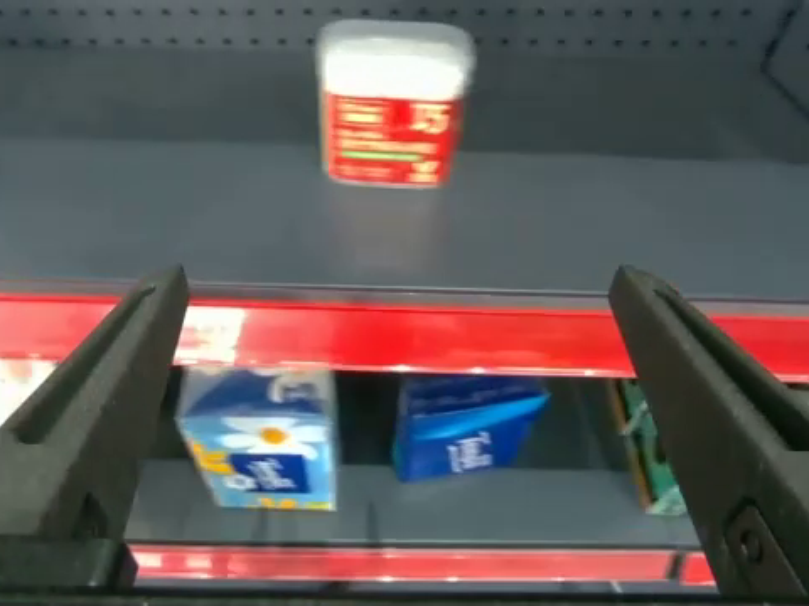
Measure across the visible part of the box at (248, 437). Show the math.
True span ≈ 14.0 cm
Edges: (183, 436), (333, 440)
Span in pixels = √((333 - 183)² + (440 - 436)²) = 150 px
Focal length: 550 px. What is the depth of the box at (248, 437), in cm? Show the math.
Distance from the camera = focal length × true span / span in pixels = 550 × 14.0 / 150 = 51.3 cm
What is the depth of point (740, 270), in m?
0.319
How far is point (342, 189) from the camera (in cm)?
36.3
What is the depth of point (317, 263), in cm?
31.7
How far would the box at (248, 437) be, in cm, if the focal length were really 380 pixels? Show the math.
Distance from the camera = focal length × true span / span in pixels = 380 × 14.0 / 150 = 35.5 cm
